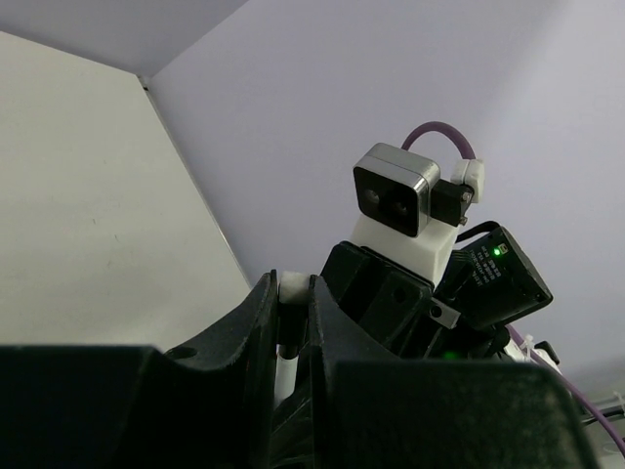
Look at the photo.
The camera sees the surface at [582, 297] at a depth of 71 centimetres.
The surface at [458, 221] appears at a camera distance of 20 centimetres.
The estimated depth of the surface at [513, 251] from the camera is 24 centimetres.
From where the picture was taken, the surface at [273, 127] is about 80 centimetres away.
